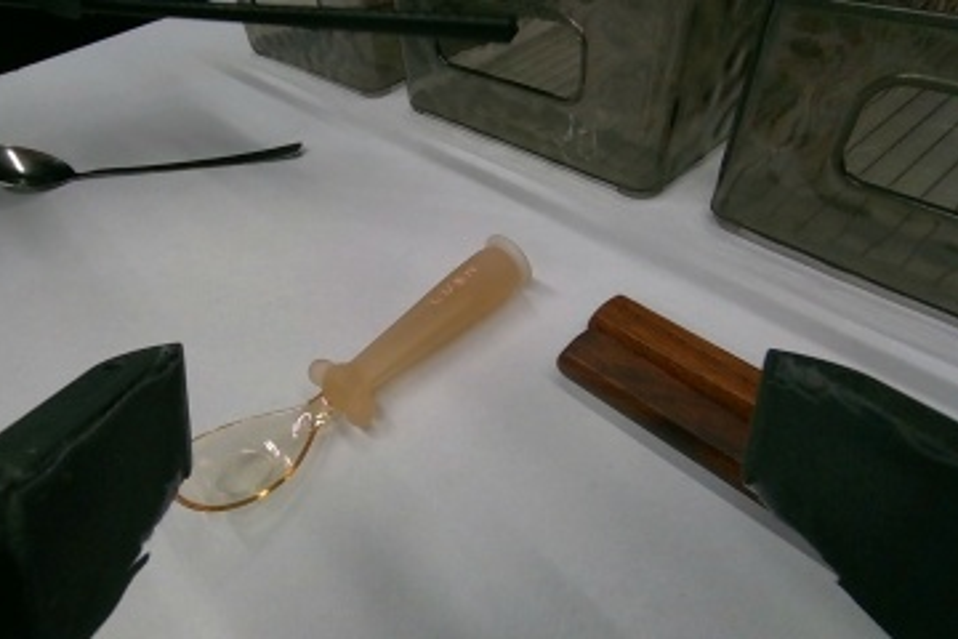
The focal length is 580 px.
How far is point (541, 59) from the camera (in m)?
0.227
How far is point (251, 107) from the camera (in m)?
0.345
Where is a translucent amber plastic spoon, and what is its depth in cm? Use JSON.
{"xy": [248, 456], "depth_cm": 17.1}
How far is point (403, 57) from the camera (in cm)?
29.0
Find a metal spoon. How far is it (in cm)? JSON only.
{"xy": [27, 169], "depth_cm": 30.9}
